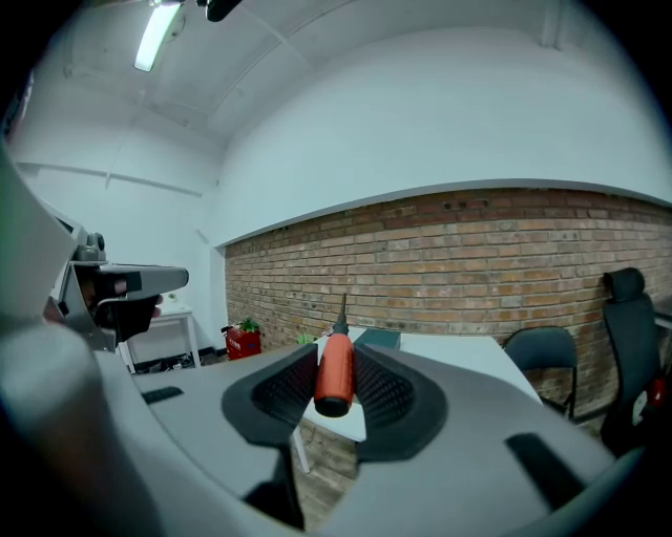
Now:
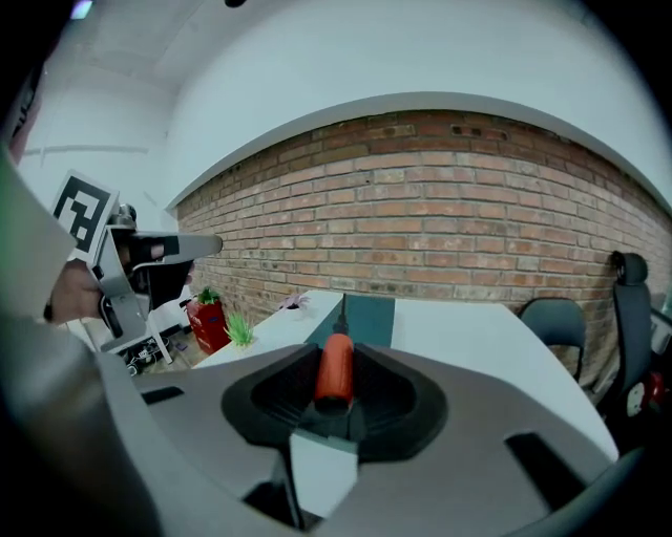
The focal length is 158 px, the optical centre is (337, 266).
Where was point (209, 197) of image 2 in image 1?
[260, 246]
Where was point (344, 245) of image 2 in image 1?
[367, 293]
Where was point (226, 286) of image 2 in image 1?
[267, 319]
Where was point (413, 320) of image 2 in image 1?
[415, 347]
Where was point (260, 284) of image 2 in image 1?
[300, 319]
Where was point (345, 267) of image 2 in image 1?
[368, 309]
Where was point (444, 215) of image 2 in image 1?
[438, 272]
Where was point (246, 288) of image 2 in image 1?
[286, 322]
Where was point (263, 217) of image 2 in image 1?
[306, 268]
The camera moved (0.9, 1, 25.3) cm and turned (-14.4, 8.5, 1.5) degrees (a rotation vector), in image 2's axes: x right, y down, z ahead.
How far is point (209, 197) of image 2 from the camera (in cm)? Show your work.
Match in image 1: (260, 246)
Lens distortion: too large to triangulate
Estimated depth ≈ 89.3 cm
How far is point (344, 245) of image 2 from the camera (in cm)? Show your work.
Match in image 1: (367, 293)
Lens distortion: small
Without the rotation = (367, 293) rotated by (14.4, -8.5, -1.5) degrees = (343, 252)
Parallax in y = 252 − 245 = 7 px, too small to triangulate
Estimated depth ≈ 60.5 cm
